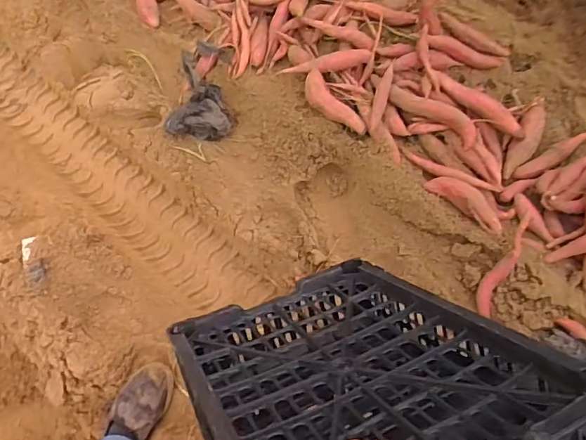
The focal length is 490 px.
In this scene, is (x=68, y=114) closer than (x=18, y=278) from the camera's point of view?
No

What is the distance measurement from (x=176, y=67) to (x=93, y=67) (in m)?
0.268

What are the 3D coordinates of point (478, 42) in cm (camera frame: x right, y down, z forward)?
(55.1, -52.8, 146.8)

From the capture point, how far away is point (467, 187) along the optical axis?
1.264m

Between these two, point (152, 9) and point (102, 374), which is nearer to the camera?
point (102, 374)

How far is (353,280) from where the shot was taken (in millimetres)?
819

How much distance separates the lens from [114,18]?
1516 mm

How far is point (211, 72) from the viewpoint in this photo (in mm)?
1397

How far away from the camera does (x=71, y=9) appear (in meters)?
1.574

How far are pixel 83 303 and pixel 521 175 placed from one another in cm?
114.2

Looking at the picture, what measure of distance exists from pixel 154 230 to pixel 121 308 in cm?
23.5

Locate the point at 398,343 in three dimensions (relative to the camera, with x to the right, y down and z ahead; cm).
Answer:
(12.9, 15.2, 60.7)

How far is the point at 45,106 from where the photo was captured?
1.449m

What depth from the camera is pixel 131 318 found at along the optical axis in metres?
1.164

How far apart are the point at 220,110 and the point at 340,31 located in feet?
1.293

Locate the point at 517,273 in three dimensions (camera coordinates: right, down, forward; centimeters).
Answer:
(53.2, 12.6, 117.1)

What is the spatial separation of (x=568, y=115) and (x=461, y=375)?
114.7cm

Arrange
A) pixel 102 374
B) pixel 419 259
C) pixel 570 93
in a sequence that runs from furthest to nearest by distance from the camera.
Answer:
pixel 570 93 → pixel 419 259 → pixel 102 374

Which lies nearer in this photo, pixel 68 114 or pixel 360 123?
pixel 360 123

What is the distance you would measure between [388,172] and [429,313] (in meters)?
0.648

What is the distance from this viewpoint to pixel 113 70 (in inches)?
57.58

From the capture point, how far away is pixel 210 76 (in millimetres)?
1399

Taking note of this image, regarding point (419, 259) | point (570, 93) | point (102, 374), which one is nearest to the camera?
point (102, 374)
